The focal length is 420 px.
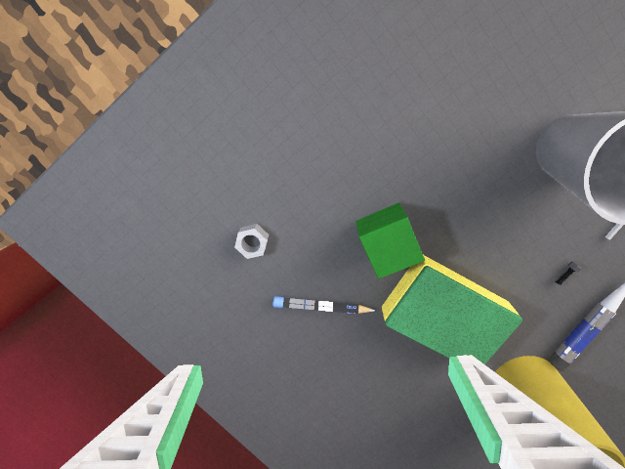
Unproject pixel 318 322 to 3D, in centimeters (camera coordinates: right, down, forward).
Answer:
(0.6, 8.6, 40.9)

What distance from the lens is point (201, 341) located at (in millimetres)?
421

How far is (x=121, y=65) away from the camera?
1218mm

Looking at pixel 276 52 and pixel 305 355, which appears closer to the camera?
pixel 276 52

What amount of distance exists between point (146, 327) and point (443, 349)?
0.934 feet

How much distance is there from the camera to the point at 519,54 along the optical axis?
0.32 meters

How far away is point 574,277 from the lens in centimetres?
38.3

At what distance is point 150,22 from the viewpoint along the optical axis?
117.6 cm

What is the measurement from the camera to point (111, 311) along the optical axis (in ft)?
1.35

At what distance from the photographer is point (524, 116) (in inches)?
13.21

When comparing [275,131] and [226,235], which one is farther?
[226,235]

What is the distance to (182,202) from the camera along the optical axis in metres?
0.37

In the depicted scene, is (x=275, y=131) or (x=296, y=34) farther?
(x=275, y=131)

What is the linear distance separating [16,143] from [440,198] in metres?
1.42

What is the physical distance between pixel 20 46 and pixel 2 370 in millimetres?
1067

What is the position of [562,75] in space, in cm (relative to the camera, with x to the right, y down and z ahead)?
(19.3, -12.2, 32.4)

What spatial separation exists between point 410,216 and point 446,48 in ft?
0.44
